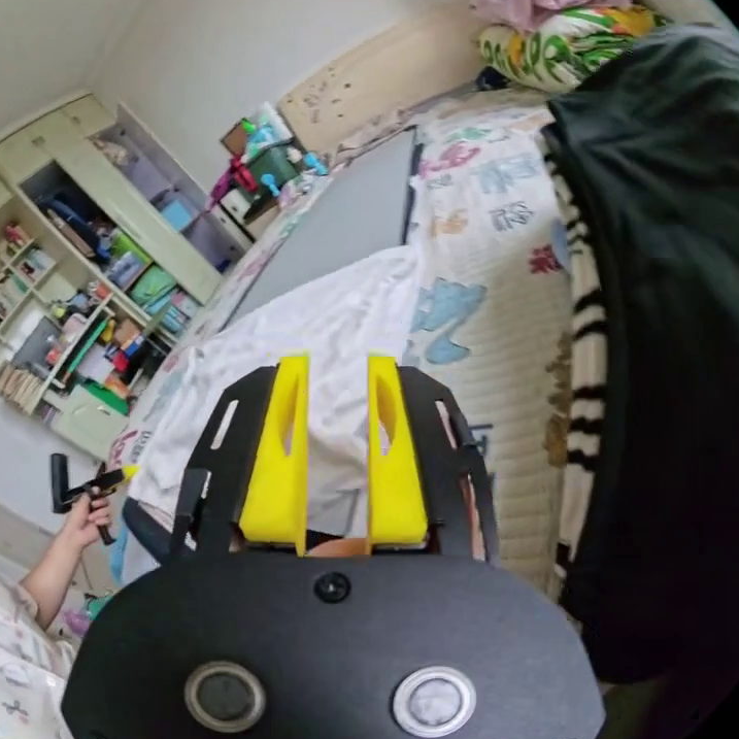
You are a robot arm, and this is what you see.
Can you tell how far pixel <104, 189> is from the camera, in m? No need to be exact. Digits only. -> 2.18
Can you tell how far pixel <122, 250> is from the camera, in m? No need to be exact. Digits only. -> 2.60
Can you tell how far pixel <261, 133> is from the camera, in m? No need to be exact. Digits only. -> 2.25
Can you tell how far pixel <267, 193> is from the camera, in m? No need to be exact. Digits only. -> 2.62
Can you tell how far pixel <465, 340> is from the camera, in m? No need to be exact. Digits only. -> 0.37
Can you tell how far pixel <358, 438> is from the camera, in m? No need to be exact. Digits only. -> 0.34
